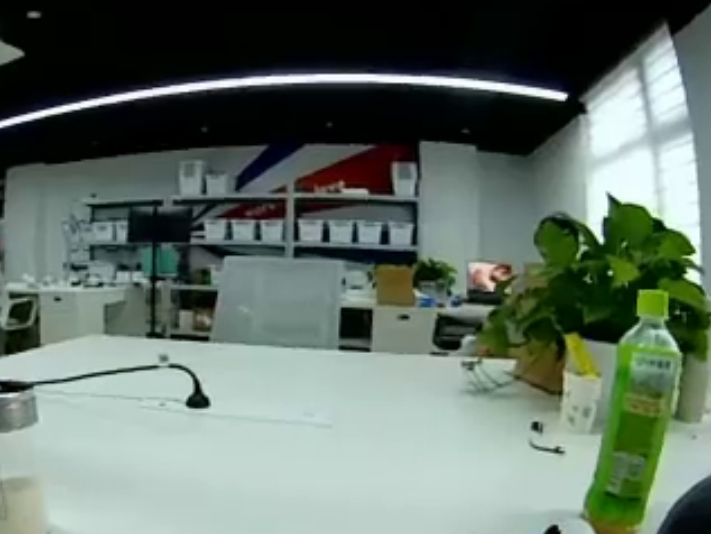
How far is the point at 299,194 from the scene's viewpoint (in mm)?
5432

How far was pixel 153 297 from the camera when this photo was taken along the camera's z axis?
3.94 metres

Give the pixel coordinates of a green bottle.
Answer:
(631,420)

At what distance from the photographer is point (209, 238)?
5.40 m

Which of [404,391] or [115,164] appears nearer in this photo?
[404,391]

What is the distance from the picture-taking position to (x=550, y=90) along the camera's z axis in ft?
11.83

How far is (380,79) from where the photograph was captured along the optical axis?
144.31 inches

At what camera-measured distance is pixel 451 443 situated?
0.59 metres

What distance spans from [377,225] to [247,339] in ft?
12.66

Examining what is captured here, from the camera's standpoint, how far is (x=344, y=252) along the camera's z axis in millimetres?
5374

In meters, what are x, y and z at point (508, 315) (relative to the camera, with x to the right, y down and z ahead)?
(0.298, 0.083, 0.880)

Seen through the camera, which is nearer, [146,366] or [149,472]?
[149,472]

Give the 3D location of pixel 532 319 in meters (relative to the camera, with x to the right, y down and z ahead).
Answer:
(0.327, 0.083, 0.819)

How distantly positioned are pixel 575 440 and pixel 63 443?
69.0 cm

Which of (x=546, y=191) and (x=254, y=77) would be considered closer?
(x=254, y=77)

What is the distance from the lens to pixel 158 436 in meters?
0.52

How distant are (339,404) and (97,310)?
3.40 m

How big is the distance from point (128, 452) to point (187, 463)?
0.07m
